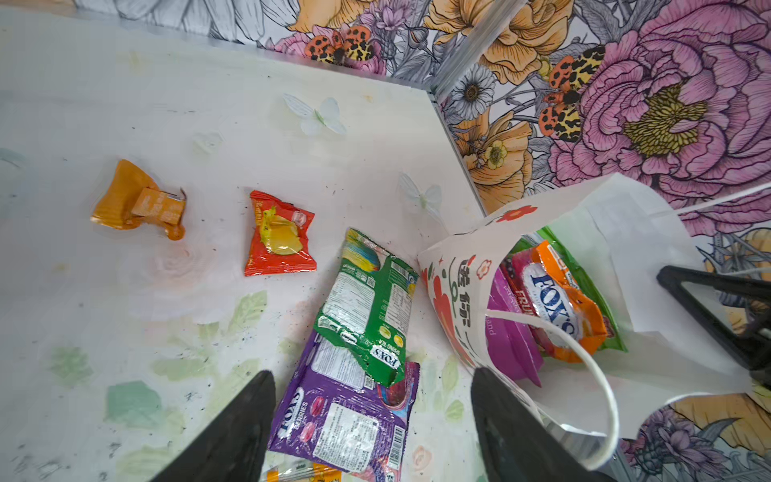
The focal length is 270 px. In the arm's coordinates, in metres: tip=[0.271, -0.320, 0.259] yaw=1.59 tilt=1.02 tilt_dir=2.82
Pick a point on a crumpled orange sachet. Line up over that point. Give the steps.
Crumpled orange sachet: at (137, 202)
Spot straight below the gripper: (267, 381)
Offset right in the picture ≈ -0.159 m
Offset up in the picture ≈ 0.159 m
Picture right, in the arm's axes = (cos(yaw), sin(yaw)) = (cos(1.59), sin(1.59)) = (-0.019, 1.000)
Picture up, in the arm's axes = (-sin(yaw), cos(yaw)) = (-1.000, -0.019)
Move = offset right × picture right + offset up × picture up = -0.159 × (-0.019, 1.000) + 0.159 × (-1.000, -0.019) = (-0.156, -0.162) m
Target = tip + move = (0.271, -0.320) + (-0.156, -0.162) = (0.115, -0.482) m
Length of the move = √((-0.156)² + (-0.162)²) = 0.225 m
Already lined up (within 0.02 m)? 0.225 ≥ 0.02, so no
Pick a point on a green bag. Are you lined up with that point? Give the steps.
Green bag: at (598, 299)
Spot straight below the gripper: (267, 381)
Offset right in the picture ≈ 0.289 m
Offset up in the picture ≈ 0.070 m
Picture right, in the arm's axes = (cos(yaw), sin(yaw)) = (cos(1.59), sin(1.59)) = (-0.019, 1.000)
Picture up, in the arm's axes = (-sin(yaw), cos(yaw)) = (-1.000, -0.019)
Move = offset right × picture right + offset up × picture up = 0.289 × (-0.019, 1.000) + 0.070 × (-1.000, -0.019) = (-0.075, 0.288) m
Target = tip + move = (0.271, -0.320) + (-0.075, 0.288) = (0.196, -0.032) m
Length of the move = √((-0.075)² + 0.288²) = 0.298 m
Lined up (within 0.02 m)? 0.298 ≥ 0.02, so no
